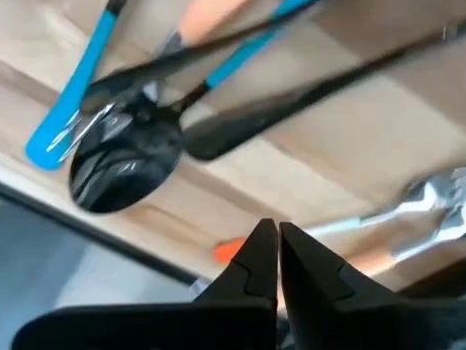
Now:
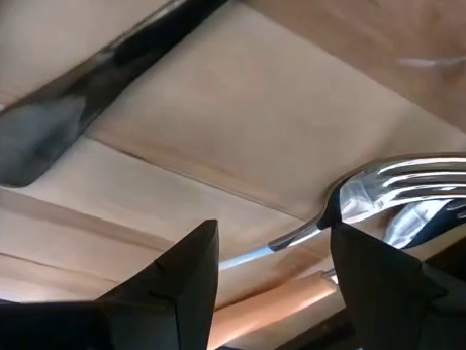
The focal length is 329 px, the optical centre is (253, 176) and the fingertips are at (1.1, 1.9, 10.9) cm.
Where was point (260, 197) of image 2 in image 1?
[351, 186]
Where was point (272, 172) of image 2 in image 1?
[365, 170]
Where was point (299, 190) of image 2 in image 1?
[381, 184]
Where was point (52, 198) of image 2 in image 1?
[220, 174]
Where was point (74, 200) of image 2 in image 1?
[232, 176]
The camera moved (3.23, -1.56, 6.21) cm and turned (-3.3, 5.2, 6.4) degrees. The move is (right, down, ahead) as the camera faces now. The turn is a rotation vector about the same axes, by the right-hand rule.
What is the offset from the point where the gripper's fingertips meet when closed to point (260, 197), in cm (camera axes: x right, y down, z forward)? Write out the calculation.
Same point in image 1: (351, 186)
Lens distortion: small
Corrected for the turn = (351, 186) rotated by (3.3, -5.2, -6.4) degrees = (319, 158)
Disparity in x = 319 - 260 = 59 px
Pixels from centre = 319 - 253 = 66 px
Depth = (focal length * move right - pixels from centre * move ahead) / disparity = (329 * 3.23 - 66 * 6.21) / 59 = (1062.67 - 409.86) / 59 = 652.81 / 59 = 11.1 cm
Right of the camera = (x - centre x) * depth / focal length = (260 - 253) * 11.1 / 329 = 0.2 cm
Down from the camera = (y - centre y) * depth / focal length = (197 - 176) * 11.1 / 329 = 0.7 cm
Offset = (right, down, depth) - fingertips = (0.2, 0.7, 11.1) - (1.1, 1.9, 10.9) = (-0.9, -1.2, 0.2) cm
Between the fingers? maybe
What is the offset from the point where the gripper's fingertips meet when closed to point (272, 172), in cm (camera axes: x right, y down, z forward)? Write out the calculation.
Same point in image 1: (365, 170)
Lens distortion: small
Corrected for the turn = (365, 170) rotated by (3.3, -5.2, -6.4) degrees = (331, 141)
Disparity in x = 331 - 272 = 59 px
Pixels from centre = 331 - 253 = 78 px
Depth = (focal length * move right - pixels from centre * move ahead) / disparity = (329 * 3.23 - 78 * 6.21) / 59 = (1062.67 - 484.38) / 59 = 578.29 / 59 = 9.8 cm
Right of the camera = (x - centre x) * depth / focal length = (272 - 253) * 9.8 / 329 = 0.6 cm
Down from the camera = (y - centre y) * depth / focal length = (172 - 176) * 9.8 / 329 = -0.1 cm
Offset = (right, down, depth) - fingertips = (0.6, -0.1, 9.8) - (1.1, 1.9, 10.9) = (-0.5, -2.0, -1.1) cm
Between the fingers? no
